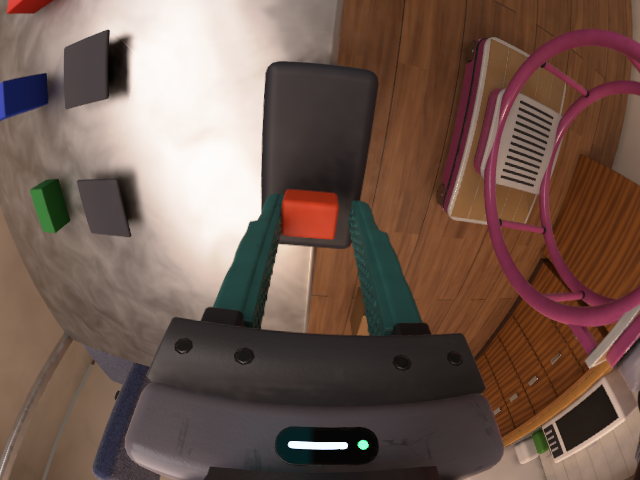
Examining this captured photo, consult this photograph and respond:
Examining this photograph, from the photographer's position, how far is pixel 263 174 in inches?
6.64

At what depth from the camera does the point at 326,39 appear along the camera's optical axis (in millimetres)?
147

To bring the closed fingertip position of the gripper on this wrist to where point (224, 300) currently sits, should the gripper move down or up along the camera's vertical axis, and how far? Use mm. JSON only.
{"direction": "down", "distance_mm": 39}

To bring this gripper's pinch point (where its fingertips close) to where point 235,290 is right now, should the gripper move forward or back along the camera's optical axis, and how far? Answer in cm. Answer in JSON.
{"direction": "back", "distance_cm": 8.1}

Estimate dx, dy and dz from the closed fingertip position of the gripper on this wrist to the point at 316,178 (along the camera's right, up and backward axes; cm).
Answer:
(-0.1, 2.0, -0.1)

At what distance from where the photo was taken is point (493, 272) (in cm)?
145.5

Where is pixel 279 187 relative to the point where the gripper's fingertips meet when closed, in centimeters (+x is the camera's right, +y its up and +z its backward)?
(-2.5, 1.5, -0.4)

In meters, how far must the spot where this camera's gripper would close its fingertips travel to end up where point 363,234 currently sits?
0.05

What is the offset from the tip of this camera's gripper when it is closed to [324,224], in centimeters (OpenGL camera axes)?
(0.4, -1.1, 2.4)

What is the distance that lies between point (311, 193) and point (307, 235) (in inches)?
0.93

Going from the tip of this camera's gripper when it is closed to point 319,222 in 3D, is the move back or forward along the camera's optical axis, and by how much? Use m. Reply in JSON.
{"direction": "back", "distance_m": 0.025}

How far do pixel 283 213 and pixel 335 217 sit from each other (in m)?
0.03

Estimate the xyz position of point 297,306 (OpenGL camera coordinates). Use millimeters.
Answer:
(-24, -71, -277)

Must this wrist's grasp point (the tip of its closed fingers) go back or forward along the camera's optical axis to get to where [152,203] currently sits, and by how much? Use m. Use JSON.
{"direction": "forward", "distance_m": 0.044}

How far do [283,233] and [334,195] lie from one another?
3.5 cm

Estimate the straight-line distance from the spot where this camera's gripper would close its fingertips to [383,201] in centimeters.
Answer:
109.2

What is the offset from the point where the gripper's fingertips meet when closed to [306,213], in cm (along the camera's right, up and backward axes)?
(-0.6, -0.6, 2.8)

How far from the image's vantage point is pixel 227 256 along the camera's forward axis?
9.54 inches

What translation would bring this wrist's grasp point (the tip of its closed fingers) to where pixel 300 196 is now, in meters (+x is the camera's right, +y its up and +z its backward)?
(-0.009, 0.004, 0.025)

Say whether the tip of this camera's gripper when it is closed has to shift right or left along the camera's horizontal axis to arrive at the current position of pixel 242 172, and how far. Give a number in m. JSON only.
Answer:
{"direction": "left", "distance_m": 0.060}
